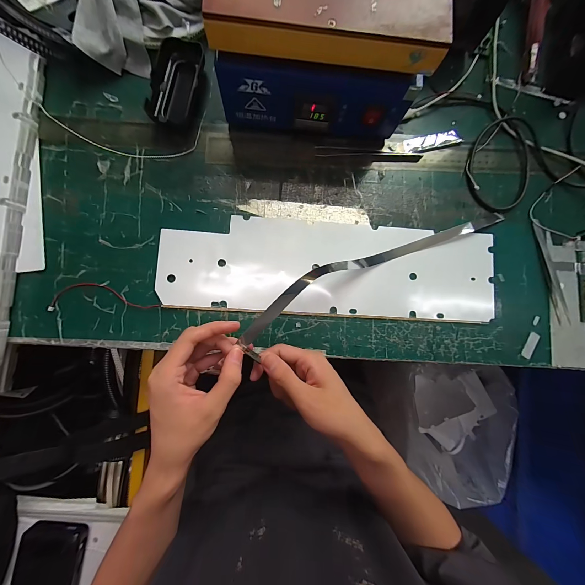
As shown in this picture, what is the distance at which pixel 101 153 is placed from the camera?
1.083 ft

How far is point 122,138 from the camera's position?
0.335 meters

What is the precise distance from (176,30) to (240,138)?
15.5cm

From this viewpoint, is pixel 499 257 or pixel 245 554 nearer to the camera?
pixel 245 554

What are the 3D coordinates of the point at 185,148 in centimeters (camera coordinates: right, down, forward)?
(-13.6, -18.4, 33.9)

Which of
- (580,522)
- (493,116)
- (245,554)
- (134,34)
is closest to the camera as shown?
(245,554)

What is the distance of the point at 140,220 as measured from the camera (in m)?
0.327

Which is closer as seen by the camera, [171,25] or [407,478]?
[407,478]

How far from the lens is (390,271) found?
0.346 metres

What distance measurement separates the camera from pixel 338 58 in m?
0.247

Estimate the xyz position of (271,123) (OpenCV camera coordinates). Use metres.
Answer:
(-0.026, -0.214, 0.337)

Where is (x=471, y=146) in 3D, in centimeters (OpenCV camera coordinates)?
(24.7, -20.2, 36.7)

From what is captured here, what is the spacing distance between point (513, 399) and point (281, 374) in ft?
2.310

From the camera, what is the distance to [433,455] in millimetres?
688

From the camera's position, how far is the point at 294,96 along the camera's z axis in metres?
0.295

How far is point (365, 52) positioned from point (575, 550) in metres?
0.977

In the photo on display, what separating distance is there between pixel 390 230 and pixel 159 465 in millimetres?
362

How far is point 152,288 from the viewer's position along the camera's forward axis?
0.320 m

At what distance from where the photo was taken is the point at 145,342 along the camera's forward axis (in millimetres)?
316

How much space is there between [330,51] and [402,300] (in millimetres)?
274

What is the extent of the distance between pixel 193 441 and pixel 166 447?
2.3 centimetres

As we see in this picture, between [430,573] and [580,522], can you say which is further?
[580,522]

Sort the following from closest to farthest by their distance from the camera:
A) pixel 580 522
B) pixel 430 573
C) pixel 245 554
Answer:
pixel 245 554 < pixel 430 573 < pixel 580 522
